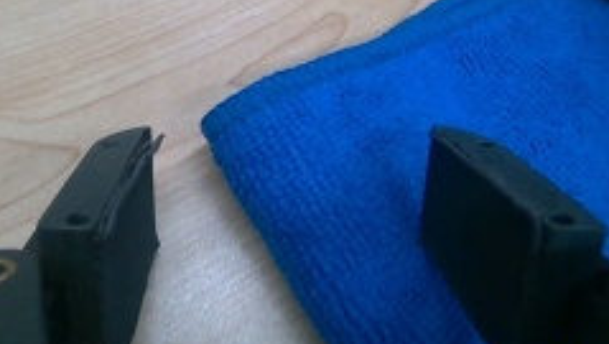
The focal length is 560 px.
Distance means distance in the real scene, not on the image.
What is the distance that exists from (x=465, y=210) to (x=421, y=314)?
19 millimetres

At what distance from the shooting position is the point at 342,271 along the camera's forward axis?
0.094 m

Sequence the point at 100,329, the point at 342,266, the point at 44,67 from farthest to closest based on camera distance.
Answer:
the point at 44,67 > the point at 342,266 > the point at 100,329

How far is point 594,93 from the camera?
130mm

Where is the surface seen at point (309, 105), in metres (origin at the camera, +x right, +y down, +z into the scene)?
(0.001, -0.013, 0.104)

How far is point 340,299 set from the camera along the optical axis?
0.093 metres

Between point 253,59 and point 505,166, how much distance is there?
0.067m

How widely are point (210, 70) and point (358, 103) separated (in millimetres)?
38

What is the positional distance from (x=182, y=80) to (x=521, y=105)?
74mm

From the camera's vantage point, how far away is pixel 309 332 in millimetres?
105

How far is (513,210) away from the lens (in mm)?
76

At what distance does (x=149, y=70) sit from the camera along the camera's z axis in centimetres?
12.3

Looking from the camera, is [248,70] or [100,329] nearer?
[100,329]

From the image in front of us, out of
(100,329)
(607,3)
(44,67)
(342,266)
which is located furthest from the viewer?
(607,3)

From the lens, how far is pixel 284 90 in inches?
4.12

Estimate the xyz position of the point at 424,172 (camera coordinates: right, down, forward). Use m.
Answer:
(0.022, 0.000, 0.107)

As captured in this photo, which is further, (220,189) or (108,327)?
(220,189)

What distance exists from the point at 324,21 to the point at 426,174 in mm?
60

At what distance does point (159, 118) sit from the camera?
119 mm

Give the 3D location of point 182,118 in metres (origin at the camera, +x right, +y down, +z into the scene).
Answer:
(-0.027, -0.012, 0.120)

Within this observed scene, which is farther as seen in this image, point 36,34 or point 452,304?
point 36,34

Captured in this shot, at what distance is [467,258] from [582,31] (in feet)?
0.276

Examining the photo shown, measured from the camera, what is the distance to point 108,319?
6.7cm
